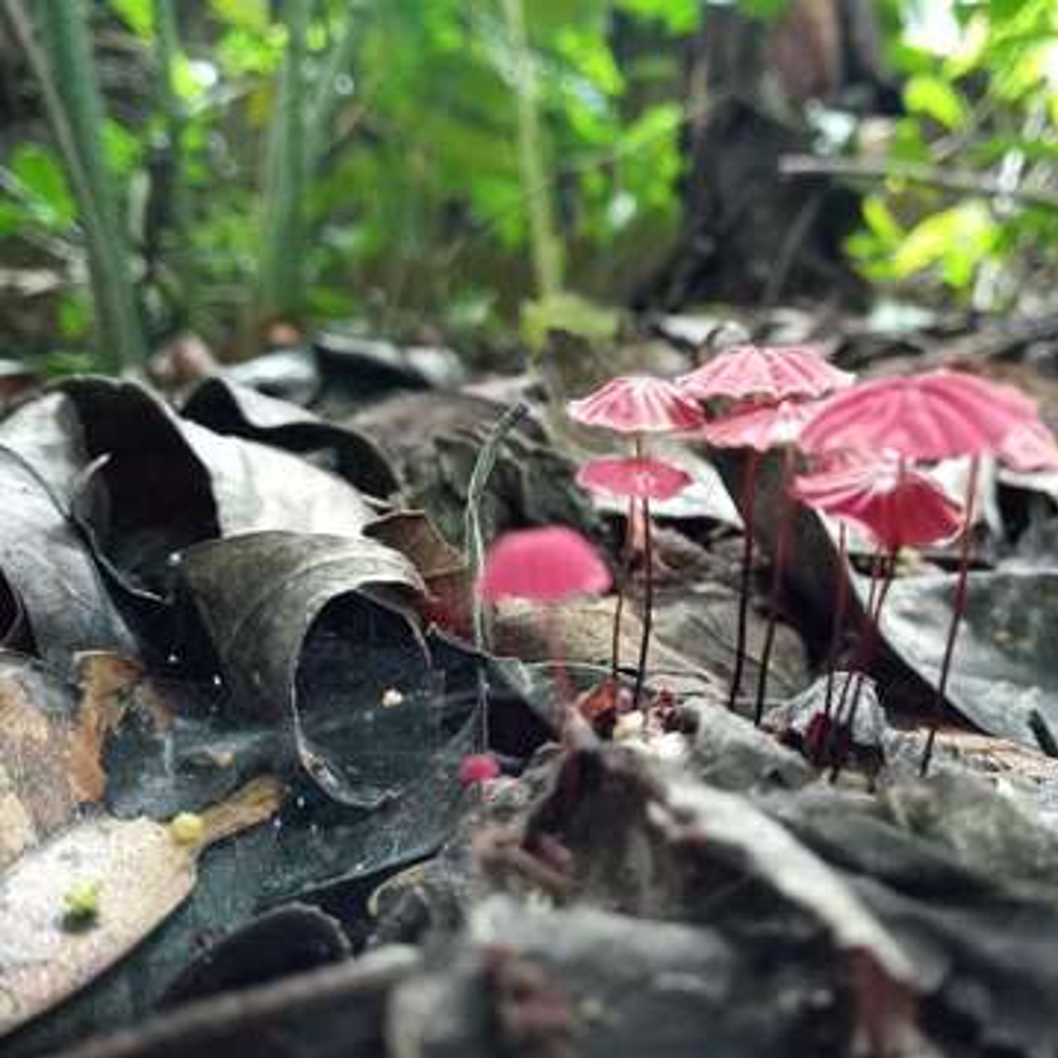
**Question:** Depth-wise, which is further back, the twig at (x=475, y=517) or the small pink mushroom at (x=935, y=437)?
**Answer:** The twig

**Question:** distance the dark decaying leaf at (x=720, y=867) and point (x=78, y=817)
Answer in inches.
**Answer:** 2.7 inches

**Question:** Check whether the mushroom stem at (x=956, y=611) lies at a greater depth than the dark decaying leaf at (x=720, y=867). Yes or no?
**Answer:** Yes

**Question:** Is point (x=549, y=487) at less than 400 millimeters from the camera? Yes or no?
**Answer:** Yes

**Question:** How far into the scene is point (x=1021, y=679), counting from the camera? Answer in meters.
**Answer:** 0.258 meters

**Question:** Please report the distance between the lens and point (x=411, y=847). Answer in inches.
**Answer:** 7.9 inches

